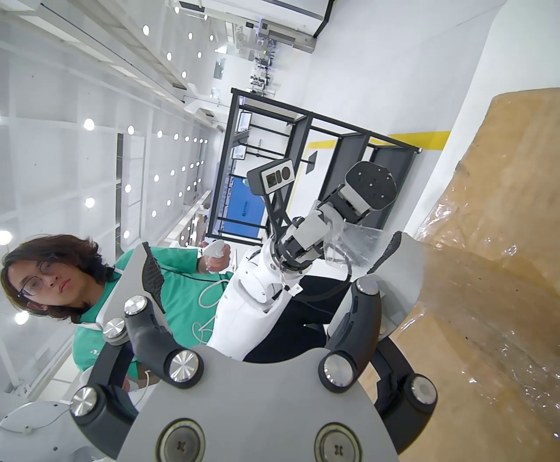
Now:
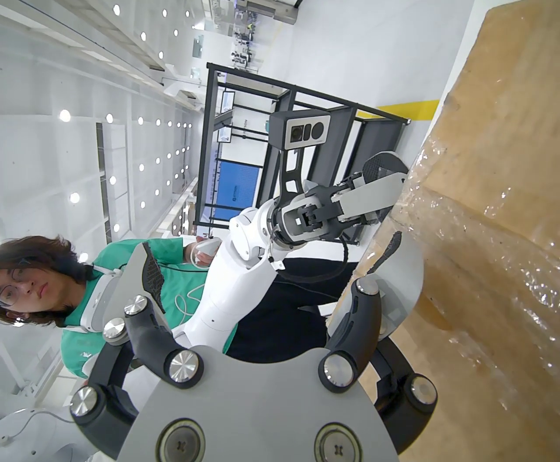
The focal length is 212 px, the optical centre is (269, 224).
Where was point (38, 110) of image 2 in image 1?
[64, 117]
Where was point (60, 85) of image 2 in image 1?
[87, 95]
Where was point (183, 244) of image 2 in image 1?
[198, 255]
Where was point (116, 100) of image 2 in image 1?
[138, 113]
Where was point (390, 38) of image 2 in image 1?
[403, 70]
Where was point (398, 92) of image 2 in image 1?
[409, 121]
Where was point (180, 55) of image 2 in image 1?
[202, 76]
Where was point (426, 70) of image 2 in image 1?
[438, 102]
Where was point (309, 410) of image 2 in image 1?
on the gripper
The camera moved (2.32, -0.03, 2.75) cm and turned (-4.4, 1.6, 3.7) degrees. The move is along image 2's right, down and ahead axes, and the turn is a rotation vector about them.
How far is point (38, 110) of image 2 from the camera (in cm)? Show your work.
Same point in image 1: (64, 117)
Lens distortion: too large to triangulate
Depth by eye ≈ 301.3 cm
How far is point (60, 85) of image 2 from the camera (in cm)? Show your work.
Same point in image 1: (87, 95)
Lens distortion: too large to triangulate
Depth by eye ≈ 322.7 cm
